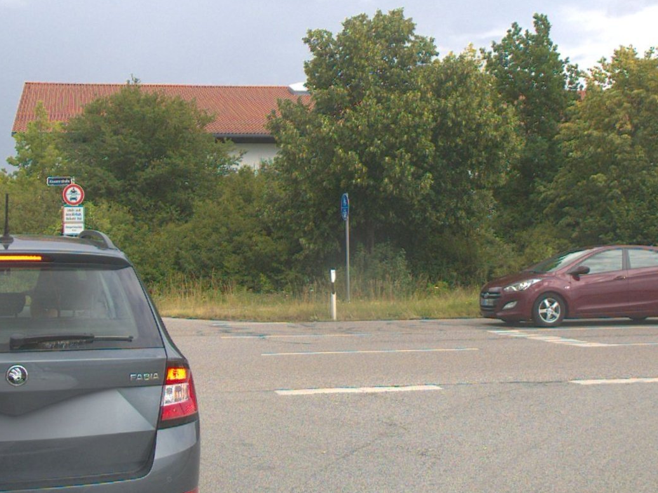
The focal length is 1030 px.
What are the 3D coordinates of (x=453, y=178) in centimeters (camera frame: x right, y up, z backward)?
(367, 193, -3088)

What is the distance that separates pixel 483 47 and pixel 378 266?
18.5m

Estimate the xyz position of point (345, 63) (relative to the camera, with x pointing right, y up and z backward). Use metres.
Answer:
(0.50, 5.21, -30.61)

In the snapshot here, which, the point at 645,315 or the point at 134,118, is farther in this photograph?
the point at 134,118

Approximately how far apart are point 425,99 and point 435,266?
6690 mm

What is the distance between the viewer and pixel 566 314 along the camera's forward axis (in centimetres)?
1903

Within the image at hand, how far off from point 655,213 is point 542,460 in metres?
25.5

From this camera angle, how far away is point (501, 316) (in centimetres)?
2181

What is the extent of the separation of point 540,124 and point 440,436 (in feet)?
107

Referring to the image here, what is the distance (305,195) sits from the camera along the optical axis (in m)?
29.7

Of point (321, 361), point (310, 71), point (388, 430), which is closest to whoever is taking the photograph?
point (388, 430)

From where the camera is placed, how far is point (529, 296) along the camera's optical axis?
63.8ft

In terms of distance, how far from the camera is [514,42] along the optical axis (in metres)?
39.0

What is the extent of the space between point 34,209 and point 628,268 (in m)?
20.8

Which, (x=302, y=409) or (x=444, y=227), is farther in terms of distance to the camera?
(x=444, y=227)

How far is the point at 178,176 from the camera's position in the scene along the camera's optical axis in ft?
119

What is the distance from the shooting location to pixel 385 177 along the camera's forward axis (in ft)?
93.4

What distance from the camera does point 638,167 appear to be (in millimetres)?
32788

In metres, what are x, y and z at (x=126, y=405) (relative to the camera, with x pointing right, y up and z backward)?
(-0.77, -0.58, -3.87)

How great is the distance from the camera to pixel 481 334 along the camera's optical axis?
1702cm

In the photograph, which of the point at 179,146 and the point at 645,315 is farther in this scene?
the point at 179,146

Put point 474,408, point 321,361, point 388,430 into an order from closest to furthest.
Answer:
point 388,430, point 474,408, point 321,361

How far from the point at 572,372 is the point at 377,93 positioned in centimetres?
2074
